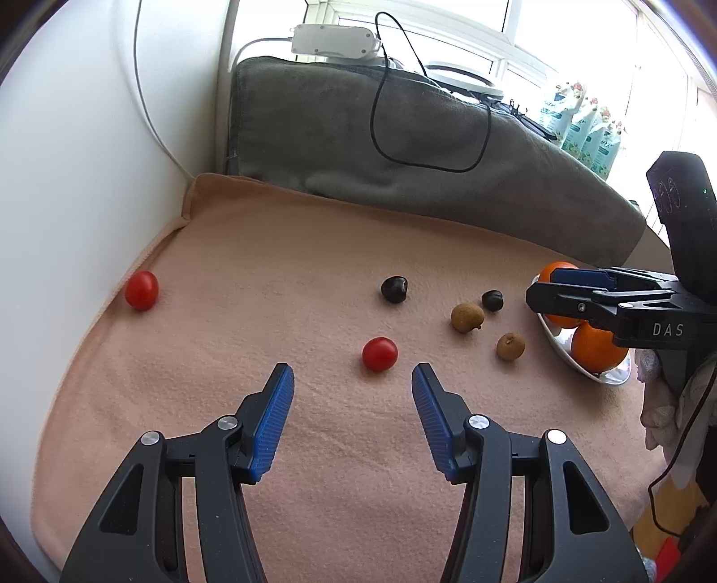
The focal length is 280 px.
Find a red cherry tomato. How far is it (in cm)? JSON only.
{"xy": [379, 355], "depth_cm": 18.5}
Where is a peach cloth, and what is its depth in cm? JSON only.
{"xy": [272, 274], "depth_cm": 24.4}
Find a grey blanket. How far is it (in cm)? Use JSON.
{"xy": [300, 118], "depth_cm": 28.9}
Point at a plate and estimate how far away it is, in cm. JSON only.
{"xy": [563, 337], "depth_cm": 25.0}
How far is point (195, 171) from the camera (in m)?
0.28
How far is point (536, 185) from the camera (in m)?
0.32
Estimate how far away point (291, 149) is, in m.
0.32
